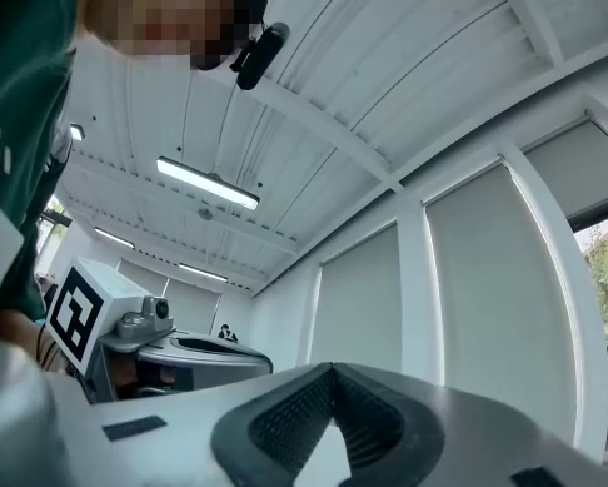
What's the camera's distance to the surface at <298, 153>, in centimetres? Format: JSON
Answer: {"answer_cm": 170}
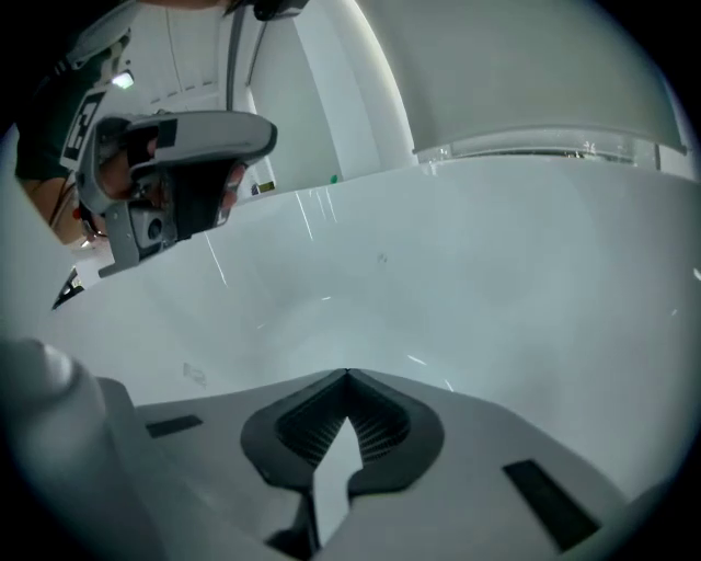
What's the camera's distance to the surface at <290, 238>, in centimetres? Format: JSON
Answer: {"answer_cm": 63}
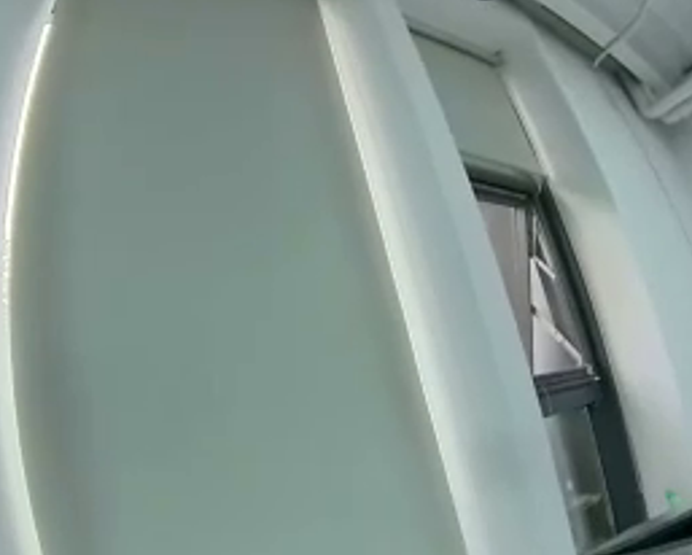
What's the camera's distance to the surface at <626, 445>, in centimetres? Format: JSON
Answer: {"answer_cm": 108}
